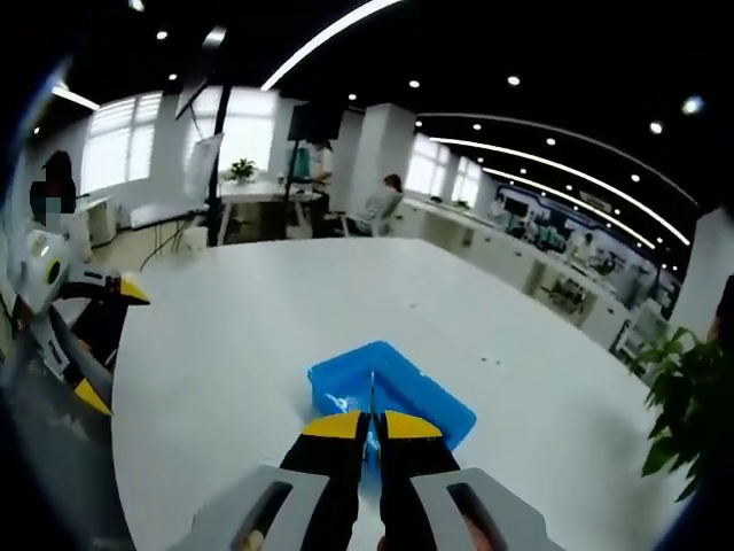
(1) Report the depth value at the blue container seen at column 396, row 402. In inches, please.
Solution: 11.7 inches
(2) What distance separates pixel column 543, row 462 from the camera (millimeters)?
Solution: 217 millimeters
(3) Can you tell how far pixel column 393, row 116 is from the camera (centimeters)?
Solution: 347.4 centimeters
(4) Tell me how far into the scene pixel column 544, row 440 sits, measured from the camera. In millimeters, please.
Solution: 253 millimeters
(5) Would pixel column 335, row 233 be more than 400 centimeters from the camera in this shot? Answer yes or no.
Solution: no
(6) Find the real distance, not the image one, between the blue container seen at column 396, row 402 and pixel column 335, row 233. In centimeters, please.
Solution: 227.7 centimeters
